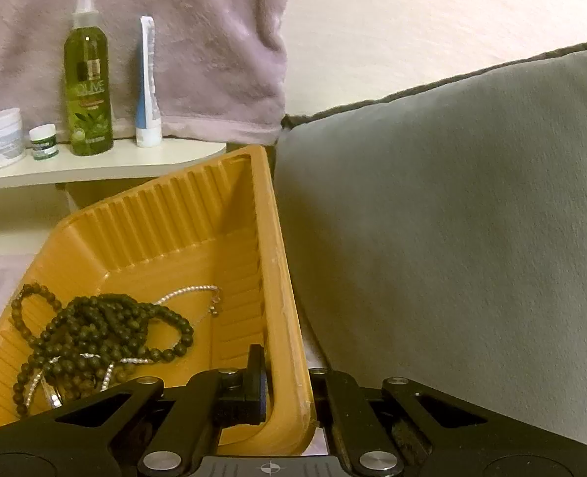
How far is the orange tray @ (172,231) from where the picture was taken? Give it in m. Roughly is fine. about 0.31 metres
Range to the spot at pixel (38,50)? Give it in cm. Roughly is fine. about 29 centimetres
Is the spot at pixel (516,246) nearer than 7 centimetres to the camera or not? no
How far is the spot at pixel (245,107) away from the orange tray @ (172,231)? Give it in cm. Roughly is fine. about 16 centimetres
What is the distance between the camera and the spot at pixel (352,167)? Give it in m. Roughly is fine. about 0.25 metres
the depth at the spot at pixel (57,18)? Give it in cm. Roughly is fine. about 27 centimetres
